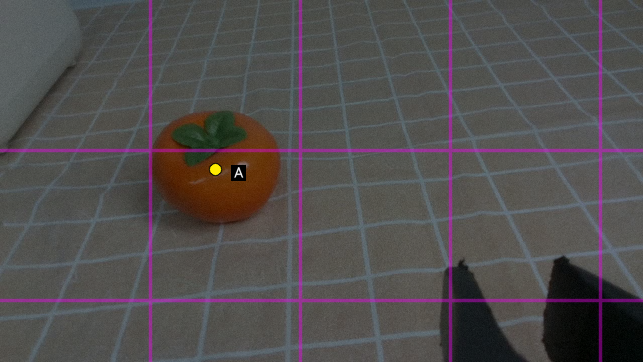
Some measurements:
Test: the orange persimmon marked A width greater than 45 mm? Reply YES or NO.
YES
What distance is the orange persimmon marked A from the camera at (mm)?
280 mm
